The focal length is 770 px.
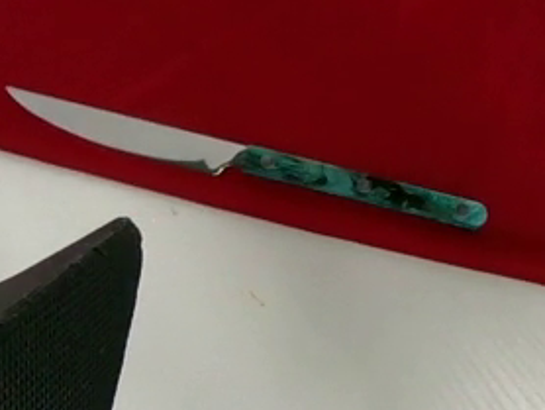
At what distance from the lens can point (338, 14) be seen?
39.6 cm

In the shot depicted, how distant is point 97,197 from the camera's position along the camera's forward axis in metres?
0.374

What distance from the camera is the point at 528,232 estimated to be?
355 mm

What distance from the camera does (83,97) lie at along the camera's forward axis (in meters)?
0.390

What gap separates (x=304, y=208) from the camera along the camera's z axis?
0.365 meters

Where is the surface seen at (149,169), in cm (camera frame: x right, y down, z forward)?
(-5.8, -1.7, 37.5)

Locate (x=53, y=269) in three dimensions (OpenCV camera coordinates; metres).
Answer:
(-0.033, 0.010, 0.121)

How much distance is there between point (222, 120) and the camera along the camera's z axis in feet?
1.252

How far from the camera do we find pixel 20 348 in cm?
10.3

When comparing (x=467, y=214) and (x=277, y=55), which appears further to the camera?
(x=277, y=55)

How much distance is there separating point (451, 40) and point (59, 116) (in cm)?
20.1

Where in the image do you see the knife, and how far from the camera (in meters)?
(249, 159), 0.369 meters

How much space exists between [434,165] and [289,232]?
77mm

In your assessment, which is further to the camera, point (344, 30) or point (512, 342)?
point (344, 30)

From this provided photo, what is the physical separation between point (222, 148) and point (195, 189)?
2.4 cm

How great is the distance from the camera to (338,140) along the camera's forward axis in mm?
375

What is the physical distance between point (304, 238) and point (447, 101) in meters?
0.100
